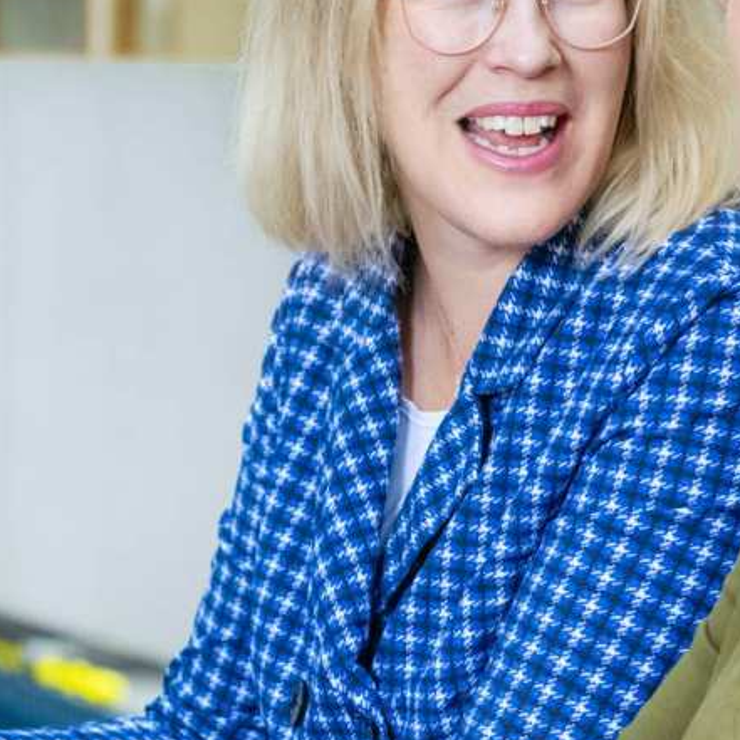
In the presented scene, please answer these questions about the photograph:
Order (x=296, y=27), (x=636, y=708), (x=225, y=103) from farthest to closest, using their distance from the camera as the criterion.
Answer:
(x=225, y=103)
(x=296, y=27)
(x=636, y=708)

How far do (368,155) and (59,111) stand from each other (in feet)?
5.46

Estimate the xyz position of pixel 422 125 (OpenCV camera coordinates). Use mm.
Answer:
(33, -155, 1808)

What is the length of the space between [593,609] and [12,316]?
2.04 metres

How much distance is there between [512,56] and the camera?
176cm

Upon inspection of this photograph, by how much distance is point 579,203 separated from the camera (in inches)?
69.3

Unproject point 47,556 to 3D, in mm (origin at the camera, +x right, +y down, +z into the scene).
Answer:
(-414, 239, 3678)

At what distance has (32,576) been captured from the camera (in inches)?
145

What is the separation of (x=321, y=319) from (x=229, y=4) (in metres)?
7.93

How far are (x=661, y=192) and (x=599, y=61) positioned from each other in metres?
0.11

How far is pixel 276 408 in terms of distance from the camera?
1901 millimetres

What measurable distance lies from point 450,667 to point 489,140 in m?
0.33

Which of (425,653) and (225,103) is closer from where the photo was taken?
(425,653)

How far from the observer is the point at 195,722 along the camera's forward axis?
1.89 metres

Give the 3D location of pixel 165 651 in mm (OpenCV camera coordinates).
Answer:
(-264, 364, 3696)

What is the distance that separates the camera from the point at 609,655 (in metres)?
1.57

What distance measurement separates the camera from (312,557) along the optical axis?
1804mm

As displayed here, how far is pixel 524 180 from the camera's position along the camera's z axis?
175cm

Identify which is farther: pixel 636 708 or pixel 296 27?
pixel 296 27

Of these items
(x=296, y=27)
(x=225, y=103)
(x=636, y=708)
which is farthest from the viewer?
(x=225, y=103)

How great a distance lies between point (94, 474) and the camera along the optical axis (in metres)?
3.65

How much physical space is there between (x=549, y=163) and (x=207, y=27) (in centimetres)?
820

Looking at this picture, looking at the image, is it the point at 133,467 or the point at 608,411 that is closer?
the point at 608,411
